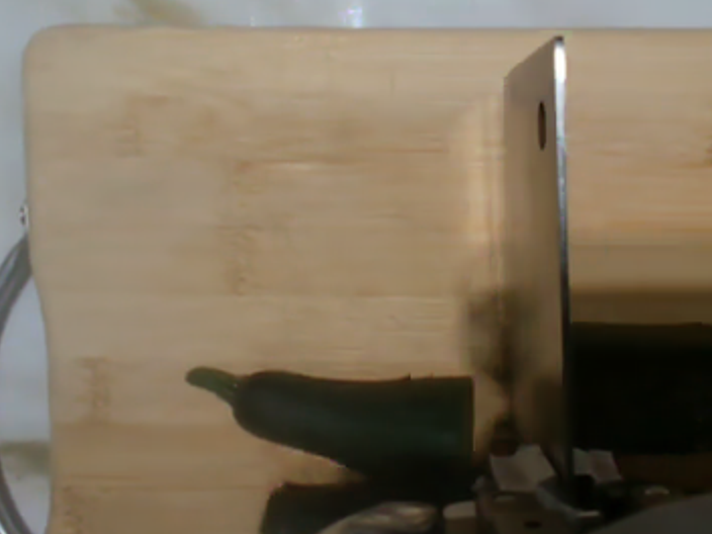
how far away is point x=140, y=352 from the camera in this shot
Measure in cm. Answer: 27.6 cm or so.
Say the depth of point x=67, y=294. Measure in cm. Answer: Approximately 27.6 cm.
What distance separates point x=132, y=55 from the camera? Measure in cm. Answer: 26.9 cm from the camera.
